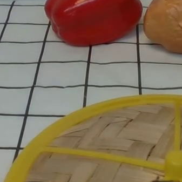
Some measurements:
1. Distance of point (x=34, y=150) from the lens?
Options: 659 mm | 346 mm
346 mm
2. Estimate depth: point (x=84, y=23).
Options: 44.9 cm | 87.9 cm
44.9 cm
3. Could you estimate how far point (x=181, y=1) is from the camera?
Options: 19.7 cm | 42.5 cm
42.5 cm
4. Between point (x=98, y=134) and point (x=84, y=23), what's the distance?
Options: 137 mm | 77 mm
137 mm
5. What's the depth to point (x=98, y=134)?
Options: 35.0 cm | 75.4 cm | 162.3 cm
35.0 cm
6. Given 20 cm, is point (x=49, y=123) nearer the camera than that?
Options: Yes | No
No
